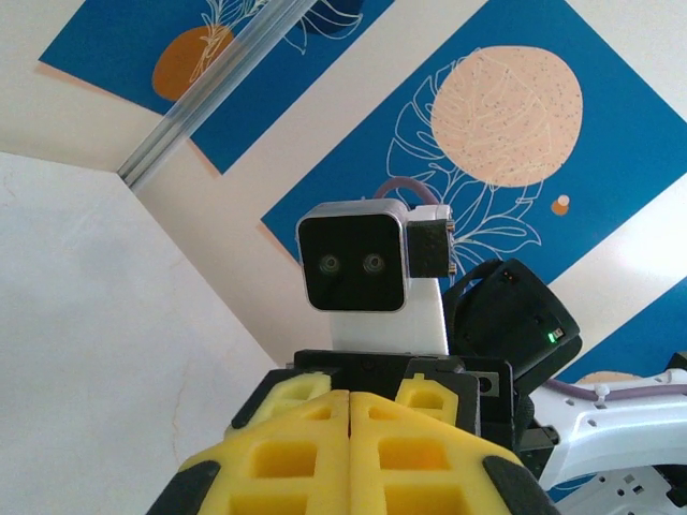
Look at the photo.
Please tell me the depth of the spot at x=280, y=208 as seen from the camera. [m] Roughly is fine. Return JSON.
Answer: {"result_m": 0.77}
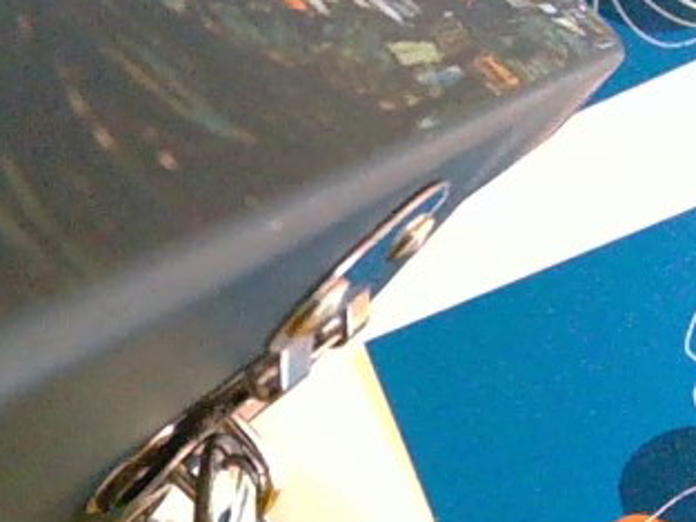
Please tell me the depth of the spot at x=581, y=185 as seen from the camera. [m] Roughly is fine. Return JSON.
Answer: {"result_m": 0.75}
